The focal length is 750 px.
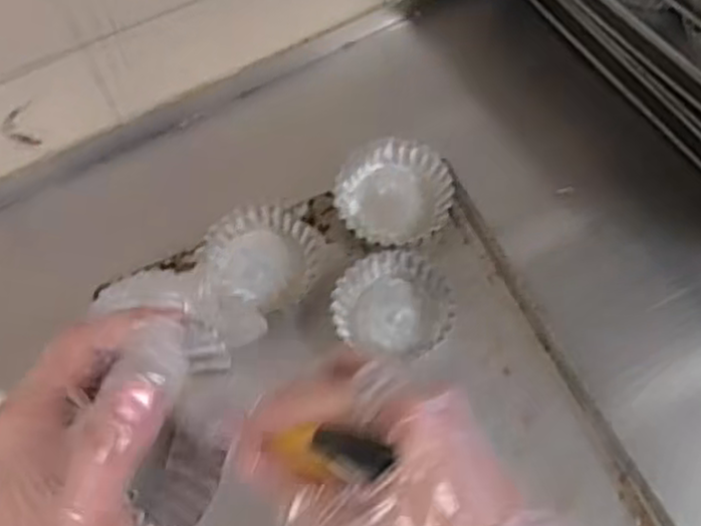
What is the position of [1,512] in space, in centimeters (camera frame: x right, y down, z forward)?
(-14.3, 10.3, 31.5)

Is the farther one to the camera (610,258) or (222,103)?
(222,103)

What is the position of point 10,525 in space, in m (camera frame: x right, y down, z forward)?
(-0.138, 0.107, 0.311)

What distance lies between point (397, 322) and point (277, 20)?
0.35 meters

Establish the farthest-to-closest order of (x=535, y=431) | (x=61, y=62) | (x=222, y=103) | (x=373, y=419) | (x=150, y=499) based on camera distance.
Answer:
(x=222, y=103) → (x=61, y=62) → (x=535, y=431) → (x=150, y=499) → (x=373, y=419)

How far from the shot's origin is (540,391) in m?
0.59

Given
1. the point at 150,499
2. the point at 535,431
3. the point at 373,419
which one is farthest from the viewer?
the point at 535,431

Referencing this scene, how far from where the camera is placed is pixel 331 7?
2.583 ft

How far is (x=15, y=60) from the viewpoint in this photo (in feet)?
2.13

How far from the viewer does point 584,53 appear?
30.72 inches

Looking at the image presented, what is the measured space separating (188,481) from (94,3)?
45.0 centimetres

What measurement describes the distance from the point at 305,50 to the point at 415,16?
140mm

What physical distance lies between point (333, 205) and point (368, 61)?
0.24m

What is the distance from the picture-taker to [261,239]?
679 mm

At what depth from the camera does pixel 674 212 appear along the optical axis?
0.70 m

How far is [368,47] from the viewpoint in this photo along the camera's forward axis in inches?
32.64

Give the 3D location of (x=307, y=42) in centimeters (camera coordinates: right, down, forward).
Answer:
(-4.5, -23.3, 79.6)

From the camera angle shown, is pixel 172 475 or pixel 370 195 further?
pixel 370 195

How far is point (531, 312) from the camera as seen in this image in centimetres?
62.0

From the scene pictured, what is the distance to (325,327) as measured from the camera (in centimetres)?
63.4

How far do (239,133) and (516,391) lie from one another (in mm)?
402

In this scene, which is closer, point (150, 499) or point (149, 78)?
point (150, 499)

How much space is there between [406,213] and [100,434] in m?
0.43
